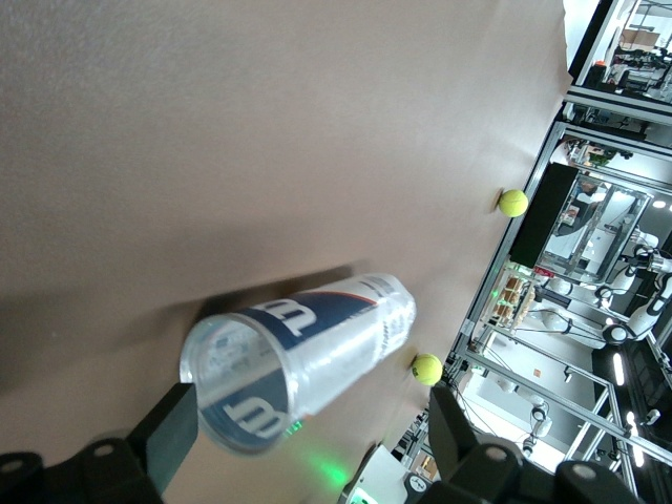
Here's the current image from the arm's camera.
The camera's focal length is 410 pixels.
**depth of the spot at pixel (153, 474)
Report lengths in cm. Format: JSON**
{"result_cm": 11.7}

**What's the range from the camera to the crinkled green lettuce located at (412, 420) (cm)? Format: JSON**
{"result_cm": null}

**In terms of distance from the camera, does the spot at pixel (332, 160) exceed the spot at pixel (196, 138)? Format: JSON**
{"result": true}

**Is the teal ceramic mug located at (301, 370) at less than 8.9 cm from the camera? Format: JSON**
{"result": null}

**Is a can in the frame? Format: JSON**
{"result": true}

